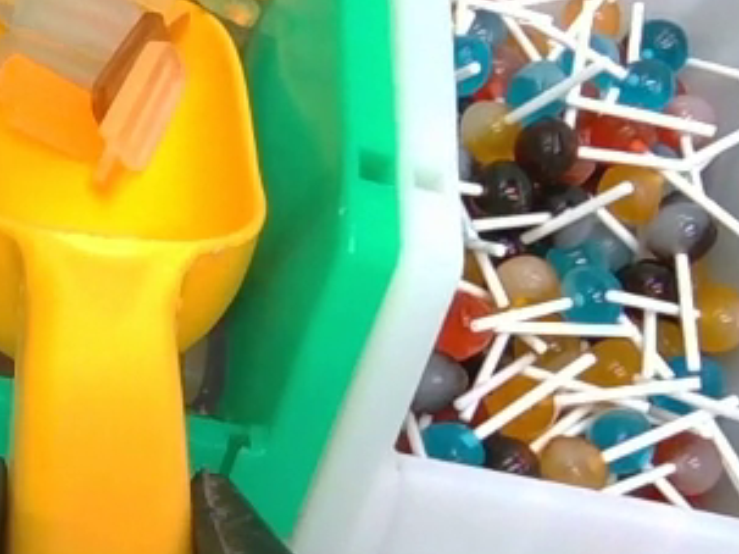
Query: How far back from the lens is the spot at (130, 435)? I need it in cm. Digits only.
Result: 12.8
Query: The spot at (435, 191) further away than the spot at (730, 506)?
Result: No
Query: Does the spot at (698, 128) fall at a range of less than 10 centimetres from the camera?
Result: No
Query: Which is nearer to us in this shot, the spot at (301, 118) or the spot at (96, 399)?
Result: spot at (96, 399)
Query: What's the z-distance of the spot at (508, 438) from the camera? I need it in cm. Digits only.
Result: 23.0
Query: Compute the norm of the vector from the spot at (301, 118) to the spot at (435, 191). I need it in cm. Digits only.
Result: 3.4
